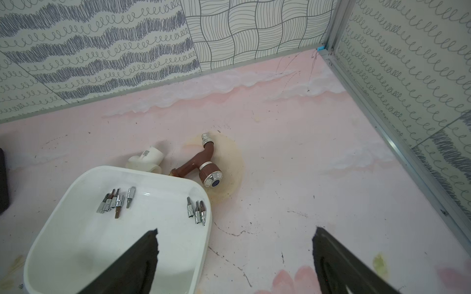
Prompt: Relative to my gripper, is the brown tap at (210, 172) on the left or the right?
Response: Left

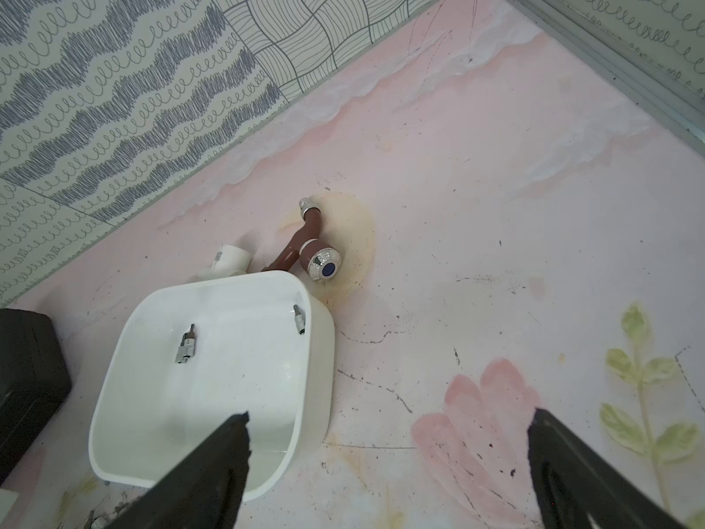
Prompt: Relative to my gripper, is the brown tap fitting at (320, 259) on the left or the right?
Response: Left

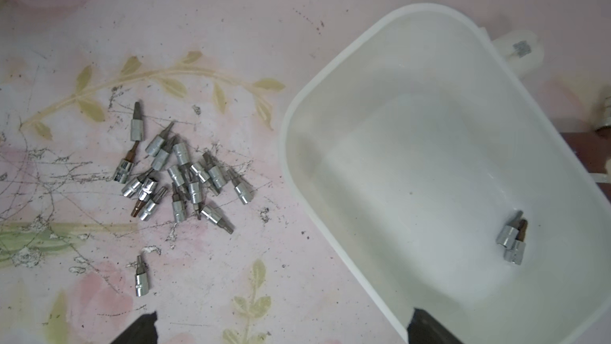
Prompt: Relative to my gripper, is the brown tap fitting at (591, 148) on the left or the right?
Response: Right

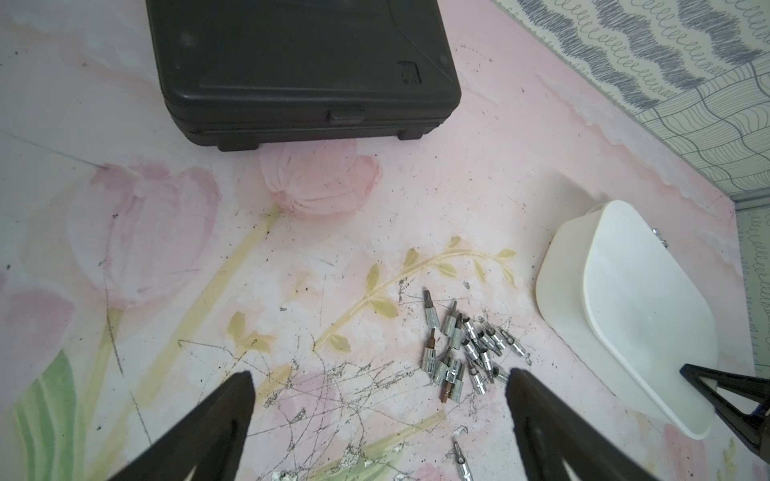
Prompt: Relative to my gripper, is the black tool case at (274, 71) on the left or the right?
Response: Left

